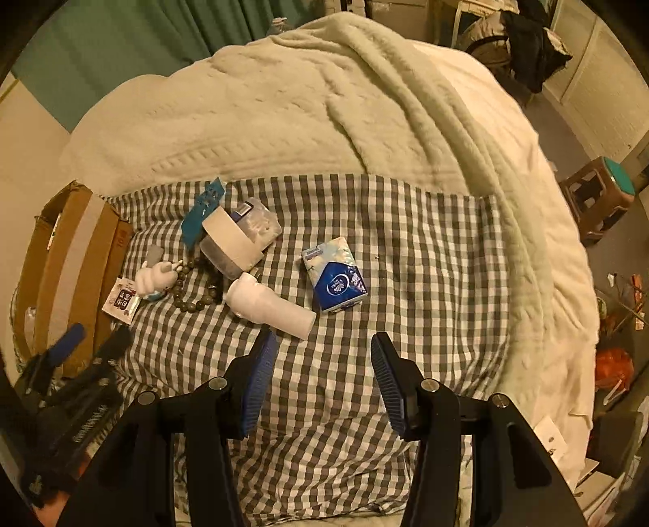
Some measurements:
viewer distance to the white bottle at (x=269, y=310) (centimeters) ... 25.6
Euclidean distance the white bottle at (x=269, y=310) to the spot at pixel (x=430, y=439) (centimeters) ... 22.0
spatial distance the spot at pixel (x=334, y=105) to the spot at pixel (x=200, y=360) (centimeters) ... 40.4
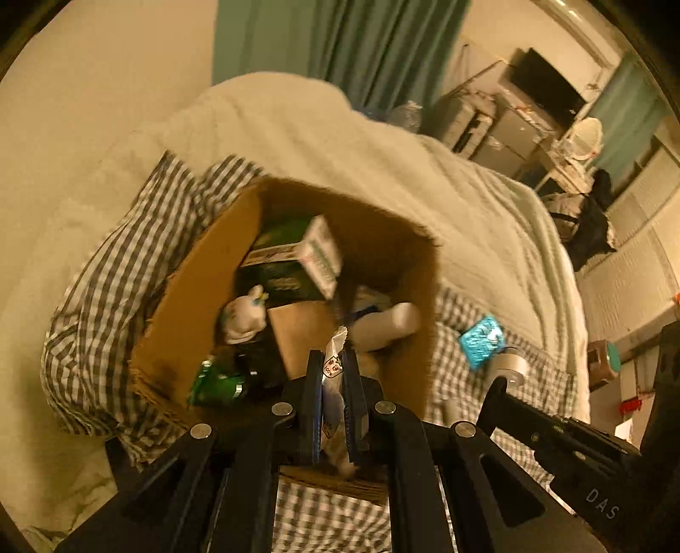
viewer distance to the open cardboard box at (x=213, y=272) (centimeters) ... 22.8
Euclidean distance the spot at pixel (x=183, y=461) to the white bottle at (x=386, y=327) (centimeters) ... 20.0
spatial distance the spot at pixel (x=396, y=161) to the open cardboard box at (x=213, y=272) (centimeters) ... 40.4
